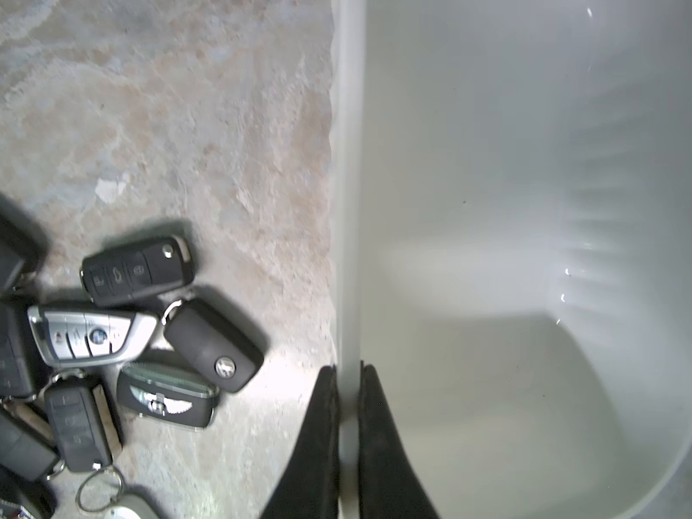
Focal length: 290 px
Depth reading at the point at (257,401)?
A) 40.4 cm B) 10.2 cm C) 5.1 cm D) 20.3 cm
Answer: D
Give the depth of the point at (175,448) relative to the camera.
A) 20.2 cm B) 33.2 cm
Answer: A
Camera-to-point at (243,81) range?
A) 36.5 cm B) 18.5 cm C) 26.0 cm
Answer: B
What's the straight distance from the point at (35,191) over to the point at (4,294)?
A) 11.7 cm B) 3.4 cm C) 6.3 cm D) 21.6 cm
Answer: C
